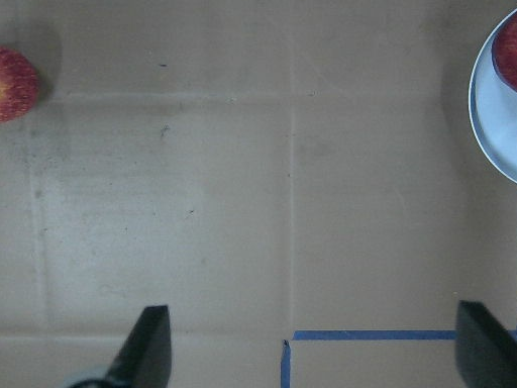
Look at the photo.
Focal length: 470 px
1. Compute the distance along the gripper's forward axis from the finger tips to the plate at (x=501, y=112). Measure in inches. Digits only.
10.8
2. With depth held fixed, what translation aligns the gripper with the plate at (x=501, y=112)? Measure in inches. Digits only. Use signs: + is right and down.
[7.6, -2.5]
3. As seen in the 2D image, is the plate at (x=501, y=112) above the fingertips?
yes
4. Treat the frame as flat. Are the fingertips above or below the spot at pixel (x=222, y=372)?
above
